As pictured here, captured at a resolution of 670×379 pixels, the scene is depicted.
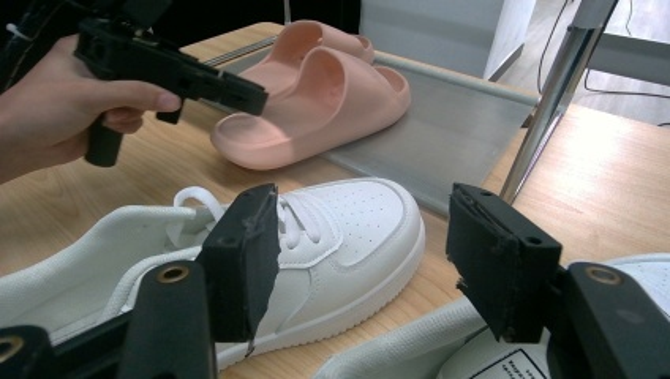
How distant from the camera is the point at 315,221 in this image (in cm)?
20.2

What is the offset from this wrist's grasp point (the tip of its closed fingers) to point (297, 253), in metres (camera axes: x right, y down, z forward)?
(-0.028, 0.028, 0.073)

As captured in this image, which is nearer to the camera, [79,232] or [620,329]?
[620,329]

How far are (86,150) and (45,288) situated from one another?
0.132 m

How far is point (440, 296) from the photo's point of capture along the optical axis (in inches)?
9.62

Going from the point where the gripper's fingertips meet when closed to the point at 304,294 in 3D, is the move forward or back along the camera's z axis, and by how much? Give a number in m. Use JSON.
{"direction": "forward", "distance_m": 0.075}

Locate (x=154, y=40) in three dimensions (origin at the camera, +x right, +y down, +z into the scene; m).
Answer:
(-0.141, -0.117, 0.268)

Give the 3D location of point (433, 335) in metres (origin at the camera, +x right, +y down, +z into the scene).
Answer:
(0.041, 0.060, 0.141)

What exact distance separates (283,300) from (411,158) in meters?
0.226

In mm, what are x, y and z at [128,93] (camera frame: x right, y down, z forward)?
(-142, -66, 236)

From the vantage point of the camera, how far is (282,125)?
34.4 centimetres

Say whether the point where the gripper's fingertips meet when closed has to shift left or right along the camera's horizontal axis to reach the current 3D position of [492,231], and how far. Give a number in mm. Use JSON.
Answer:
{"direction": "right", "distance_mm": 29}

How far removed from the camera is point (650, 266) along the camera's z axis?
0.640ft

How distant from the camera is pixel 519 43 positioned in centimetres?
202.6

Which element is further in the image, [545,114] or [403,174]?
[403,174]

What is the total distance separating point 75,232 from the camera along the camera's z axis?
292mm

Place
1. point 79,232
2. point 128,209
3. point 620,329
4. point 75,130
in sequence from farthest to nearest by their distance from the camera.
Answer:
point 79,232 > point 75,130 > point 128,209 > point 620,329

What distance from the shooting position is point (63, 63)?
23.1 cm

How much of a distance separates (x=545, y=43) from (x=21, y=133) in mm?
2820

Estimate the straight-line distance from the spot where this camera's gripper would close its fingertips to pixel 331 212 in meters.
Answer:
0.103

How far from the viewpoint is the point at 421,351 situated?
0.470ft

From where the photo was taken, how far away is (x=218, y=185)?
33.5cm

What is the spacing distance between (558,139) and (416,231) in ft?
0.875

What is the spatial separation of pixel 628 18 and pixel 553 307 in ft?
10.873

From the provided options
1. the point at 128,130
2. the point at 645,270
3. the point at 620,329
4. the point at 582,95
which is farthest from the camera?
the point at 582,95

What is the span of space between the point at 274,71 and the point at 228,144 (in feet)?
0.577

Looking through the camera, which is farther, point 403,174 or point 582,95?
point 582,95
